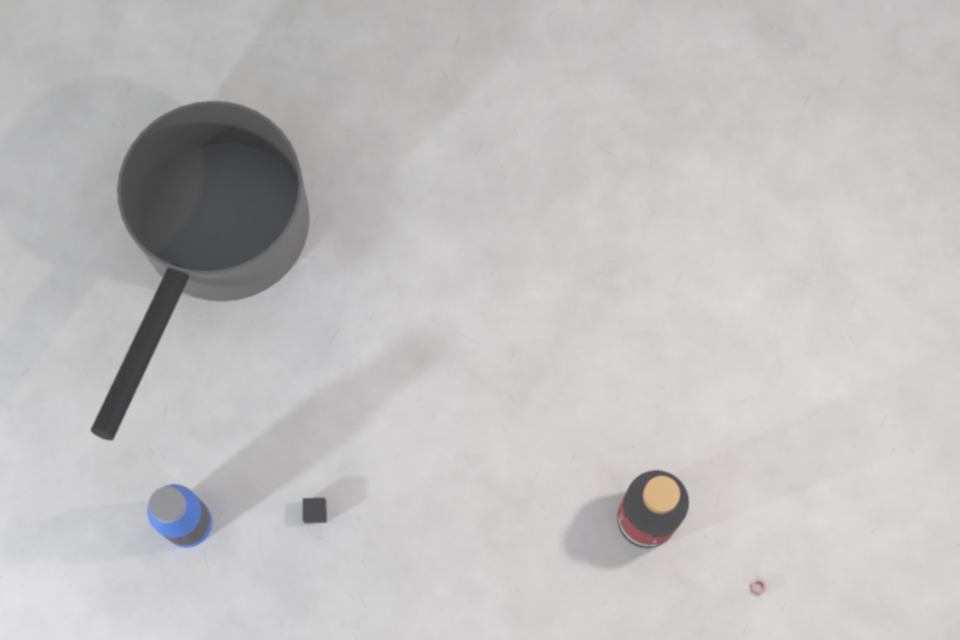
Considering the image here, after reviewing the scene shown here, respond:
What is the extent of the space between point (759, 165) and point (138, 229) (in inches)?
23.88

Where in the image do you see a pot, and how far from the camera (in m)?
(205, 219), 1.599 m

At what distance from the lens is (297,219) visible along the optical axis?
1.518 meters

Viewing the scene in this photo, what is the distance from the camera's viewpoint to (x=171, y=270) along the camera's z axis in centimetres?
149.0

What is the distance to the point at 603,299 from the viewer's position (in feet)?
5.186

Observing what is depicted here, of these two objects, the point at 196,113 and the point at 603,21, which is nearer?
the point at 196,113

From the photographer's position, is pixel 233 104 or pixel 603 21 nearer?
pixel 233 104

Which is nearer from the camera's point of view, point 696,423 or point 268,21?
point 696,423

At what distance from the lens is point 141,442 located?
60.73 inches

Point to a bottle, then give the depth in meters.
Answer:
(652, 509), 1.397 meters

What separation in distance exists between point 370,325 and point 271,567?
24.7 centimetres

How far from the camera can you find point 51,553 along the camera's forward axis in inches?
59.60

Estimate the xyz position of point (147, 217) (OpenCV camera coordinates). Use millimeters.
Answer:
(-323, -100, 1599)

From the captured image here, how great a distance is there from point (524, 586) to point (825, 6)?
661 millimetres

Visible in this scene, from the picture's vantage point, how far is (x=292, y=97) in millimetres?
1638

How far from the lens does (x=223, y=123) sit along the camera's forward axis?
5.169ft

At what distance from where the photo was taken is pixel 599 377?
155.9cm

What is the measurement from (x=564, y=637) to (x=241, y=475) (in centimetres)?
33.4

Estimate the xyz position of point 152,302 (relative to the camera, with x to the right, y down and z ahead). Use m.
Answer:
(-0.294, -0.016, 1.477)
